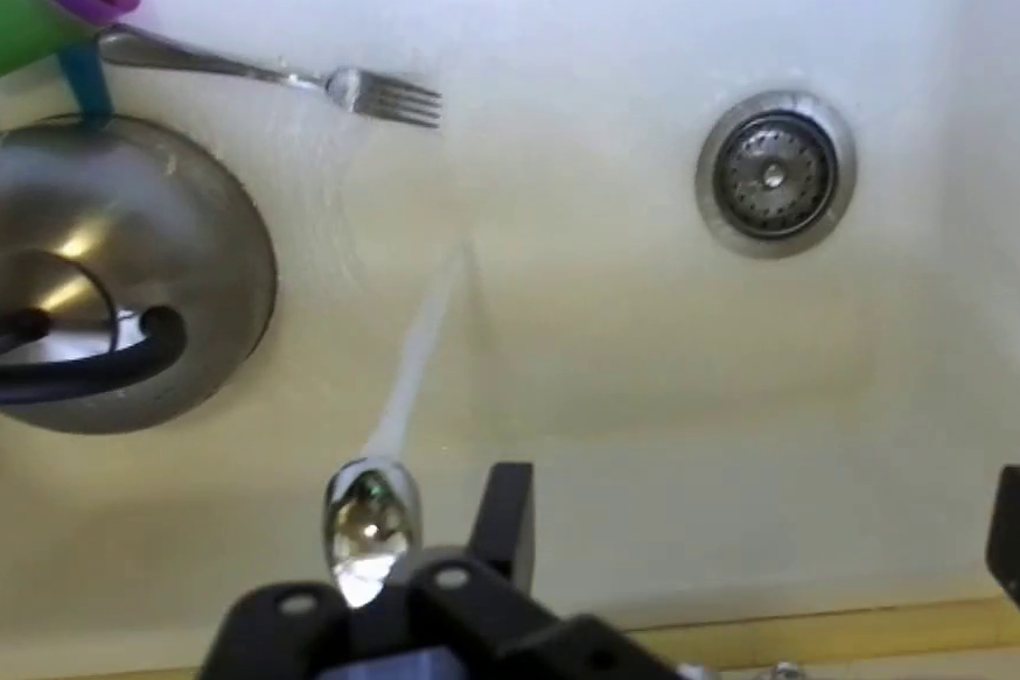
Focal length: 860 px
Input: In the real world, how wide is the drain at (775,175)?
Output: 0.109 meters
